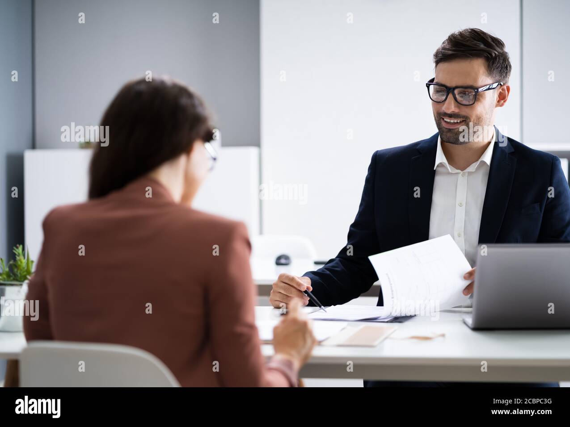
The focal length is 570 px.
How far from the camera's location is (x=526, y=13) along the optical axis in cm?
392

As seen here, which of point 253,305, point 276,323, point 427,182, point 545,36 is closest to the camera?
point 253,305

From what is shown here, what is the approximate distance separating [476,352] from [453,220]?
0.86 metres

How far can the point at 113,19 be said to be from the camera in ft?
15.1

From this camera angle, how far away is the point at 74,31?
464 cm

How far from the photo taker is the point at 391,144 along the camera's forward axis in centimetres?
402

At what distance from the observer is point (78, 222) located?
1.07 meters

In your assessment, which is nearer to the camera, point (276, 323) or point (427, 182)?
point (276, 323)

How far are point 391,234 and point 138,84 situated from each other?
3.84ft

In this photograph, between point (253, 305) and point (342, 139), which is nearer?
point (253, 305)

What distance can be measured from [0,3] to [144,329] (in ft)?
13.2

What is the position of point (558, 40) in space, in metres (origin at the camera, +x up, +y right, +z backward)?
(1.18, 1.88, -3.93)

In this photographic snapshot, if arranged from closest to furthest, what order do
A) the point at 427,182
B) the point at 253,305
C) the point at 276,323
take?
the point at 253,305
the point at 276,323
the point at 427,182

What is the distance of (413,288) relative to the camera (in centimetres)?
152

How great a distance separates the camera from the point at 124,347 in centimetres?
91

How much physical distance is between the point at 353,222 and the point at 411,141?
6.64 ft

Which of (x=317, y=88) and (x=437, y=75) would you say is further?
(x=317, y=88)

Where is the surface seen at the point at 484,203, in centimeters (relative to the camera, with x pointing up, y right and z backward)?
(4, 68, -195)

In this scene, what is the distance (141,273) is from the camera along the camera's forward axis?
39.5 inches

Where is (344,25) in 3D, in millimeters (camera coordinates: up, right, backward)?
(1329, 419, -4036)

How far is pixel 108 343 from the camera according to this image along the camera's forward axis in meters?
1.02

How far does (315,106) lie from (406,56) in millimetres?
712

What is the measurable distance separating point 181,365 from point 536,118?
11.9 feet
